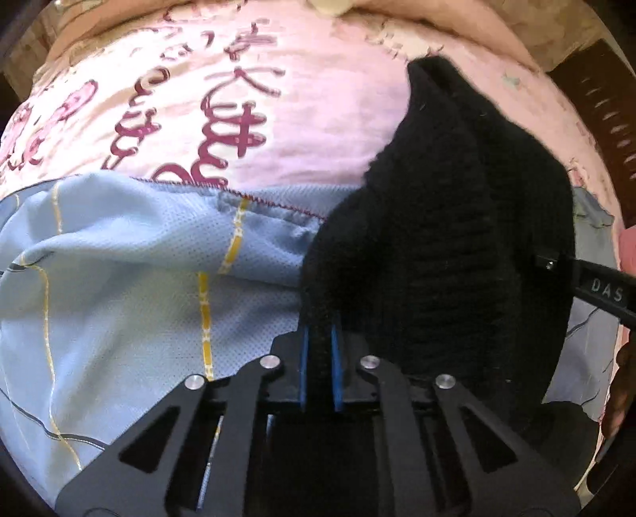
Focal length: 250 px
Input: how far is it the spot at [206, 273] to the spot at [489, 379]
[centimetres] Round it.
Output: ~14 cm
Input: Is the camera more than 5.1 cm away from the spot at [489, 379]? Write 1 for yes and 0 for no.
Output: 1
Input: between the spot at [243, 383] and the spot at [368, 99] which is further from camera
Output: I think the spot at [368, 99].
